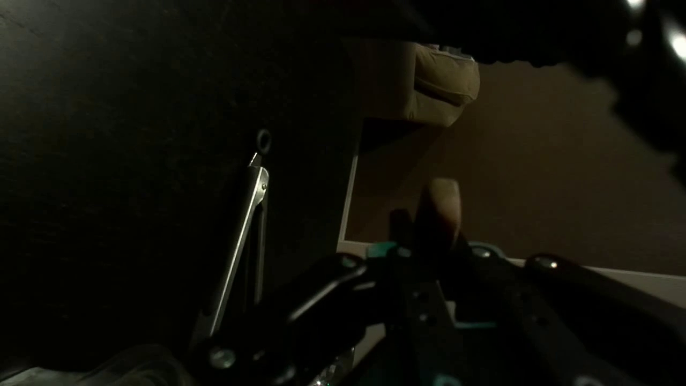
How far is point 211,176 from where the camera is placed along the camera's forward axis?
30.0cm

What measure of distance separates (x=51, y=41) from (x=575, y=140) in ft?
6.625

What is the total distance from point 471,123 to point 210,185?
6.200 ft

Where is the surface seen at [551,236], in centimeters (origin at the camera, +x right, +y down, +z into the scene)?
(89.7, 18.6, 172.2)

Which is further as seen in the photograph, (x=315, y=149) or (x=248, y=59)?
(x=315, y=149)

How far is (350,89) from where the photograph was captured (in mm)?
546

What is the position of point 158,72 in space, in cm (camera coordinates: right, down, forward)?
(-11.8, -7.7, 24.8)

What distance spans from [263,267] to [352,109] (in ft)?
0.920

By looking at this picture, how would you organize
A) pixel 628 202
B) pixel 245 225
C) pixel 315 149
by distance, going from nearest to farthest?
pixel 245 225
pixel 315 149
pixel 628 202

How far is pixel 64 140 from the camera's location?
19.8 cm

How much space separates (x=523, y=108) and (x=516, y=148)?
0.212 m

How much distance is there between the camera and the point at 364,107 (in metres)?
1.713

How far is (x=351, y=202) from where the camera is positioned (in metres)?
2.100

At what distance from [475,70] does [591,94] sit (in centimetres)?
65.2

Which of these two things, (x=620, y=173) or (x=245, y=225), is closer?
(x=245, y=225)

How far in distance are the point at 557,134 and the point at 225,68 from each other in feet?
6.195

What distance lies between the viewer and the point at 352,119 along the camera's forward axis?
1.841 feet

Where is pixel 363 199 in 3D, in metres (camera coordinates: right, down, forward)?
(0.091, 0.026, 2.082)

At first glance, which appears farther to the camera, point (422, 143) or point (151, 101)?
point (422, 143)

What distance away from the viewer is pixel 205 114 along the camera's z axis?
0.289m

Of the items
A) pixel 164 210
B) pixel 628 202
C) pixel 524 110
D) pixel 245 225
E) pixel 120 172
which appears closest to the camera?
pixel 120 172

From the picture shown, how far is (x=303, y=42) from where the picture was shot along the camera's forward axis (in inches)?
16.36

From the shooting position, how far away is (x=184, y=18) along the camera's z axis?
263 millimetres
